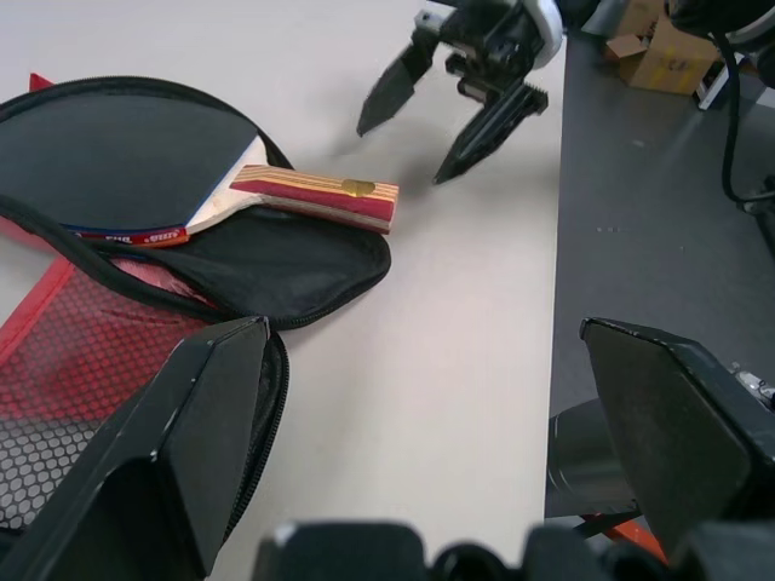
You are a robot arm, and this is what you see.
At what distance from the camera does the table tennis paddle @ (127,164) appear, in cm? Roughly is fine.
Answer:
That's 29 cm.
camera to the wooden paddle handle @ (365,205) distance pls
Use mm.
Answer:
Close to 274 mm.
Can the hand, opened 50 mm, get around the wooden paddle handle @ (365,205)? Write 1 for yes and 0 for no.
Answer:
1
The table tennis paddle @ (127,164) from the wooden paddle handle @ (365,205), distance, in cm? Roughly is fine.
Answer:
Straight line: 15 cm.
